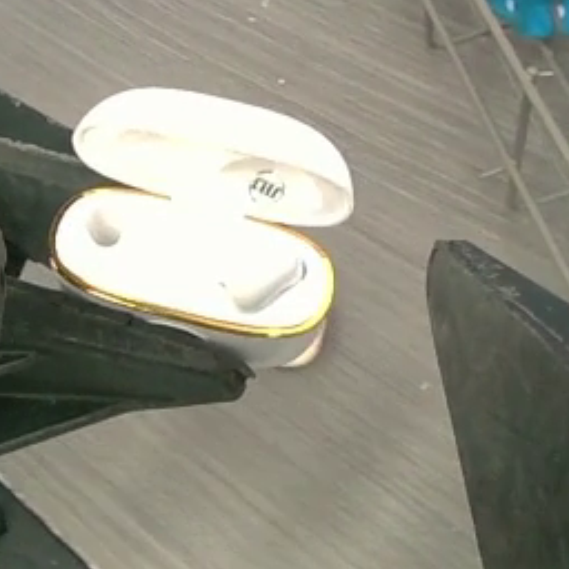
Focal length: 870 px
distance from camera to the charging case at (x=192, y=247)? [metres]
0.155
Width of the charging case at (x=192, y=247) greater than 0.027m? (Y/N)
Y
